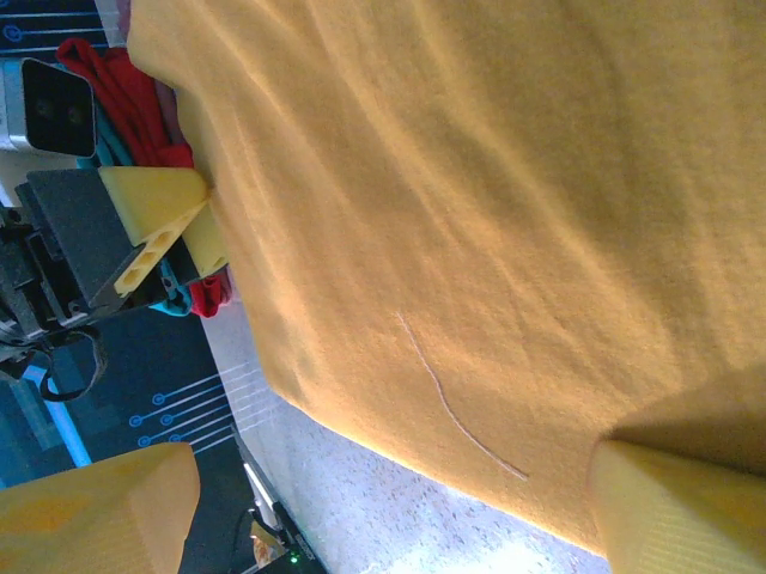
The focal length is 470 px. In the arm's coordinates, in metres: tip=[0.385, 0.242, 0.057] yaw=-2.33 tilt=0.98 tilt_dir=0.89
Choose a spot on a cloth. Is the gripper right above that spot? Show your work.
Cloth: pixel (530, 178)
Going straight down, the gripper lands at: (518, 393)
Offset right in the image ≈ -0.004 m
Offset up in the image ≈ 0.051 m
Image right, in the arm's axes = (cos(yaw), sin(yaw)) = (cos(-2.33), sin(-2.33)) = (-0.688, -0.725)
Image up, in the arm's axes = (-sin(yaw), cos(yaw)) = (0.725, -0.688)
Move = offset right × image right + offset up × image up = -0.004 × (-0.688, -0.725) + 0.051 × (0.725, -0.688) = (0.040, -0.032) m
New position = tip + move = (0.385, 0.242) + (0.040, -0.032) = (0.425, 0.210) m
Length of the move = √(0.040² + (-0.032)²) = 0.051 m
Lined up (within 0.02 m)? 0.051 ≥ 0.02, so no
